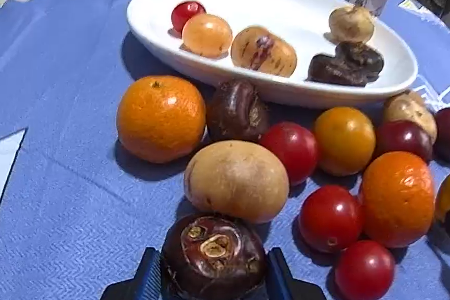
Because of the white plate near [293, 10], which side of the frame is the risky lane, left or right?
right

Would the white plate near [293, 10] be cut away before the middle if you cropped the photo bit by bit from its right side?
yes

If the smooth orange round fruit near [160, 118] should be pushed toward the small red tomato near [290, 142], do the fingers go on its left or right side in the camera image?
left

